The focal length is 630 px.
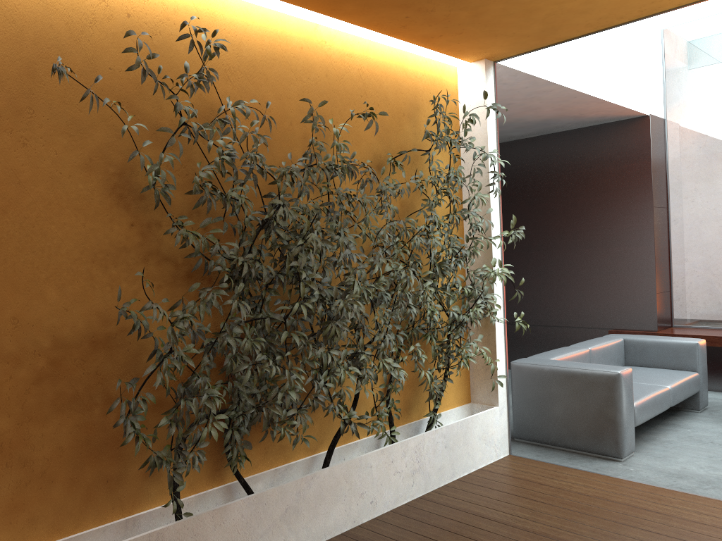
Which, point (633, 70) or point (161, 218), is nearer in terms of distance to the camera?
point (161, 218)

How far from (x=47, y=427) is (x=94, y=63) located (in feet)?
5.35

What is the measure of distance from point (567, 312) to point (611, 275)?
2.36ft

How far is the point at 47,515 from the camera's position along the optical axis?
8.76 ft

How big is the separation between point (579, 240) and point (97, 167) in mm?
6043

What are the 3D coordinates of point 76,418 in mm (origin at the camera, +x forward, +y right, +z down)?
(2762, -1257, 653)

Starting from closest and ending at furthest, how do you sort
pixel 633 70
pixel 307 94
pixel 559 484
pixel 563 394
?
1. pixel 307 94
2. pixel 559 484
3. pixel 563 394
4. pixel 633 70

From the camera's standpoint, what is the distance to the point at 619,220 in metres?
7.17

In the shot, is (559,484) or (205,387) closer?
(205,387)

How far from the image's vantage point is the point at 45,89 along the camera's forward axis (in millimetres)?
2694

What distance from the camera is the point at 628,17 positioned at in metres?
3.93

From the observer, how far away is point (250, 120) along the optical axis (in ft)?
11.3

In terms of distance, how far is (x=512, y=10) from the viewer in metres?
3.74

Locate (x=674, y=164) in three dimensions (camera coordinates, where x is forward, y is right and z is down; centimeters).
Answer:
(717, 360, -122)

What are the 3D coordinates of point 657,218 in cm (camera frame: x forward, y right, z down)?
(700, 332, -59)

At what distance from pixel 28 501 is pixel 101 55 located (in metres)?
1.98

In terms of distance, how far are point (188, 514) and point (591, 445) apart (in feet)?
10.1

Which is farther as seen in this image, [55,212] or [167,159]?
[167,159]

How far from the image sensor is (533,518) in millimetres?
3608

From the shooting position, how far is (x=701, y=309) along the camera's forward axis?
7.04 metres

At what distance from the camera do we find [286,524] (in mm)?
3259

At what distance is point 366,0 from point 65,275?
2167mm

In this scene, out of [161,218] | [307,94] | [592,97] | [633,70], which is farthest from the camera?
[633,70]
